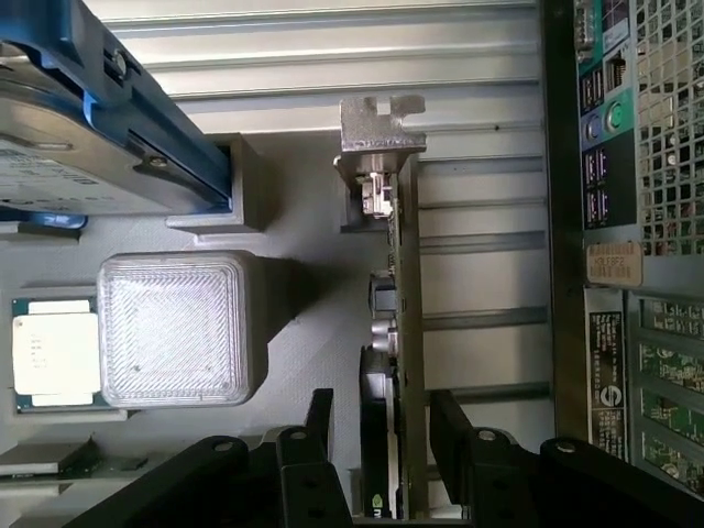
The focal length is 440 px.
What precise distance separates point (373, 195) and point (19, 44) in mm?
97

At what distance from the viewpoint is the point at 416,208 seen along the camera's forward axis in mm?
221

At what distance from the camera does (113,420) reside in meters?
0.203

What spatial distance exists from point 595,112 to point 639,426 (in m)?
0.143

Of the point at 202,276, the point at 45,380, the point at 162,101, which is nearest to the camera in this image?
the point at 202,276

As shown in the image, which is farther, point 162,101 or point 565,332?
point 565,332

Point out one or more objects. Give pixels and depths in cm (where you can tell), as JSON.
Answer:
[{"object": "gpu", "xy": [406, 286]}, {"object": "gray holder", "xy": [249, 185], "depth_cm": 18.9}, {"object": "silver bracket", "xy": [381, 121], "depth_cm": 9.6}]

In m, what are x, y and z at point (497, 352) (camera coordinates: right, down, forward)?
(0.075, 0.043, 0.223)

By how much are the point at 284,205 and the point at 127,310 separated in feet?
0.471

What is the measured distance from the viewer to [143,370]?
0.078 metres

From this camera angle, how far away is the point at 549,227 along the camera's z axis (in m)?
0.205

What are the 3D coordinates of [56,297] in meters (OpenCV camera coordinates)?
(-0.140, 0.014, 0.203)

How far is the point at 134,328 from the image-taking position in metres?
0.078

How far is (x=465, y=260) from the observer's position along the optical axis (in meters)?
0.223

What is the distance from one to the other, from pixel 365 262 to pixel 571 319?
10.2 cm

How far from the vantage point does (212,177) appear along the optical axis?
0.161m

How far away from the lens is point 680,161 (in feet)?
0.472

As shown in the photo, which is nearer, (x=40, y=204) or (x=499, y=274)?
(x=40, y=204)
